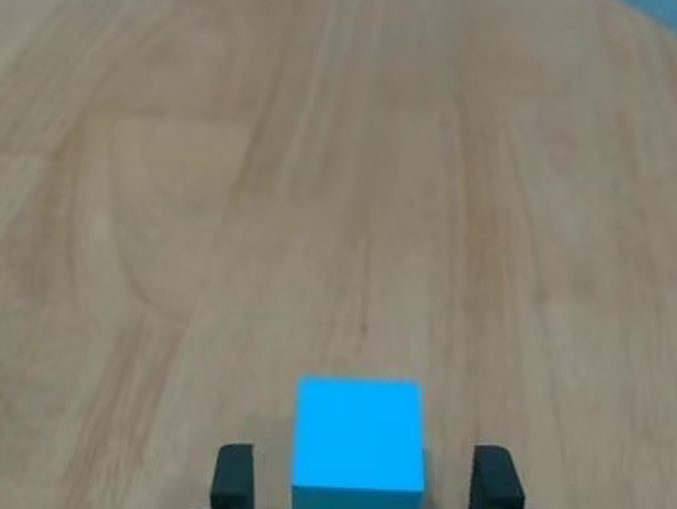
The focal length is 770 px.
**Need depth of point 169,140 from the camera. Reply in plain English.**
Seen from the camera, point 169,140 lies at a depth of 0.309 metres.

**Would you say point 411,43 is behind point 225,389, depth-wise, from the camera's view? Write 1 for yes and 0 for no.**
1

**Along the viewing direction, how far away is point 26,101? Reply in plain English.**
From where the picture was taken, point 26,101 is about 0.327 metres away.

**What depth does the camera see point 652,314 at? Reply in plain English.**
The camera is separated from point 652,314 by 0.249 metres.

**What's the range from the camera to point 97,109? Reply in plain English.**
Measured from the camera, point 97,109 is 0.323 metres away.

